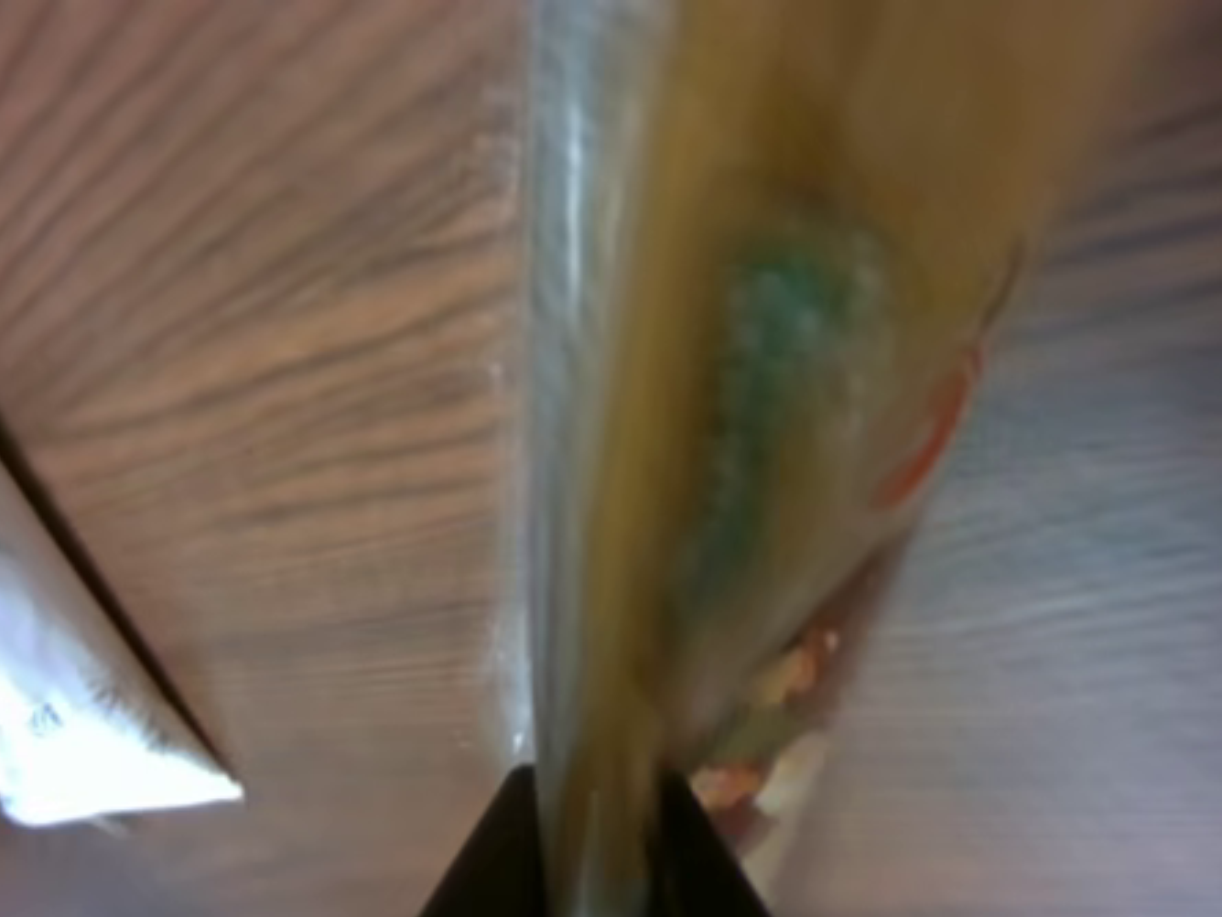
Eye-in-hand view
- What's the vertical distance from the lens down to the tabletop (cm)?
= 12.9
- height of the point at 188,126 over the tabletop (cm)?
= 0.0
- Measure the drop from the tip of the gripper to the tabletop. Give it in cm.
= 7.6
